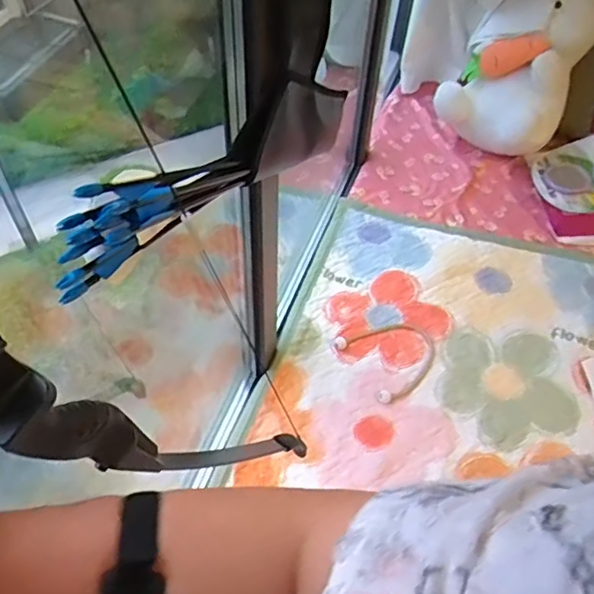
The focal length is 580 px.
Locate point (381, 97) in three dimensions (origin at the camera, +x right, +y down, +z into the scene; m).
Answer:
(0.266, -0.633, 1.892)

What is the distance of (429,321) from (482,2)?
0.89m

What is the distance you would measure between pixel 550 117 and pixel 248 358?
1045 millimetres

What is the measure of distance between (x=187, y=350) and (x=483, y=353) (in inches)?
25.63

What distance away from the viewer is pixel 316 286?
4.611ft

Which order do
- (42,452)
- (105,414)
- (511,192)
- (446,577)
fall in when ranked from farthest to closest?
(511,192) → (105,414) → (42,452) → (446,577)

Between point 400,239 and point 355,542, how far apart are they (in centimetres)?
126.3

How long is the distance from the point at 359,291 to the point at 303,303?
0.15 m

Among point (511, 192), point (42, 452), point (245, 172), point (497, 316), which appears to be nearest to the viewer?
point (42, 452)

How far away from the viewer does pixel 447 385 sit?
4.135ft

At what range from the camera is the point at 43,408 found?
1.243ft

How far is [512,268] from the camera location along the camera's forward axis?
4.881ft

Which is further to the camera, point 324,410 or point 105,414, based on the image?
point 324,410

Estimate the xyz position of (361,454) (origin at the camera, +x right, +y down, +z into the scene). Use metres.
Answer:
(0.122, 0.302, 1.124)

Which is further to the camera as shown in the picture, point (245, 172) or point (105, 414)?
point (245, 172)

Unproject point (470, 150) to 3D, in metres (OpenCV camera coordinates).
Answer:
(0.503, -0.425, 1.748)

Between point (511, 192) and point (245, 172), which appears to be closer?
point (245, 172)

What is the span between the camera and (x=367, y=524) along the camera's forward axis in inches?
11.69

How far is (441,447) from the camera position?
1157mm

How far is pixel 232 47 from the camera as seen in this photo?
0.69 meters

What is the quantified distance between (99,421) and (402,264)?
3.676 feet

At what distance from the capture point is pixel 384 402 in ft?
3.95

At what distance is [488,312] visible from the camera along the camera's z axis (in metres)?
1.42
